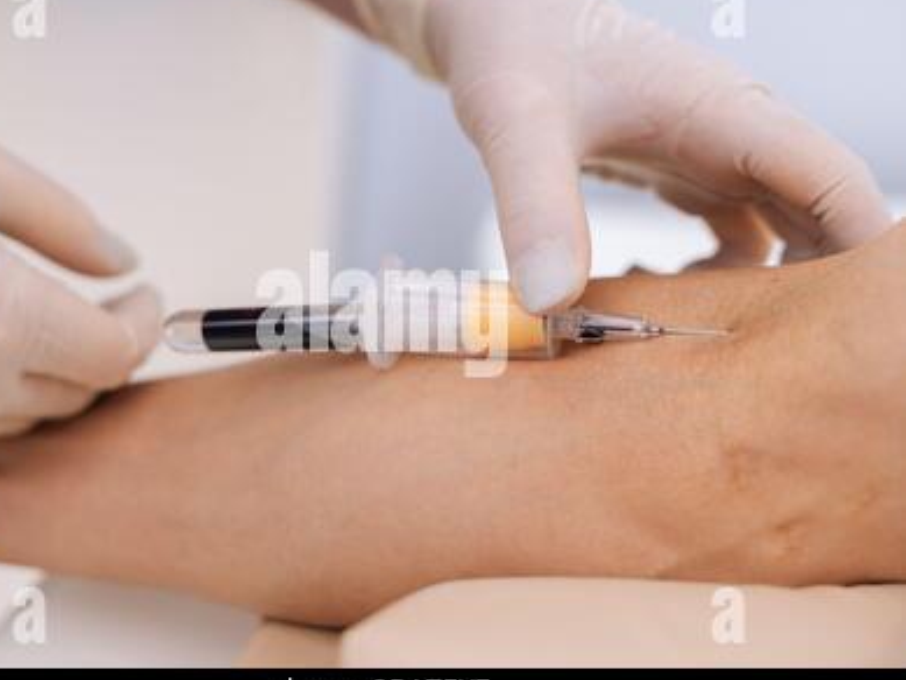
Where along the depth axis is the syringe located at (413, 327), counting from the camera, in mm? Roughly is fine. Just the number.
511
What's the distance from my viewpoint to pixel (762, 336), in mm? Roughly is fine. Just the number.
482
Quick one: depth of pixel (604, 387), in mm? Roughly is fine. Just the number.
499
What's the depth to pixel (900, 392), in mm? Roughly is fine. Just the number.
453
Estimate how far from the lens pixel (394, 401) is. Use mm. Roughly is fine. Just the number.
528
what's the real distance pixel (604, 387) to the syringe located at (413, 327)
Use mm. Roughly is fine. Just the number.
59
